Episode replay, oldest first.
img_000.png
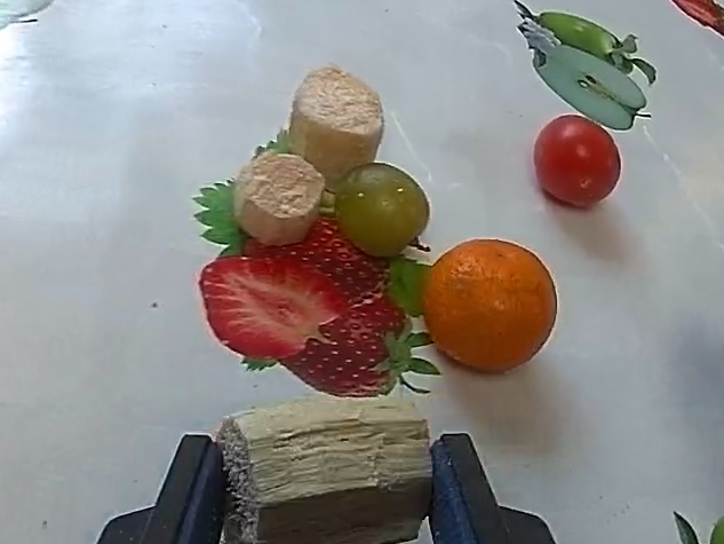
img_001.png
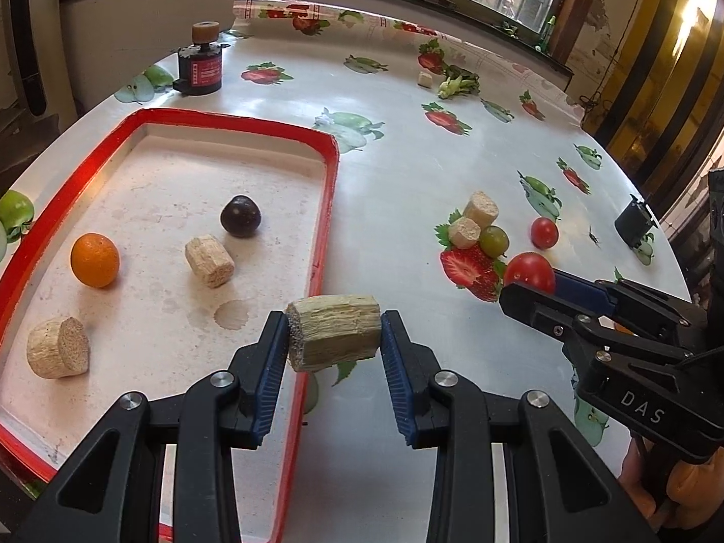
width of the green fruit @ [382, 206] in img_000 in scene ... 2.7 cm
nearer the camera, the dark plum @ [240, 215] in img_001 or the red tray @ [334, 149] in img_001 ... the dark plum
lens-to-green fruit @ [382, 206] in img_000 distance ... 19.4 cm
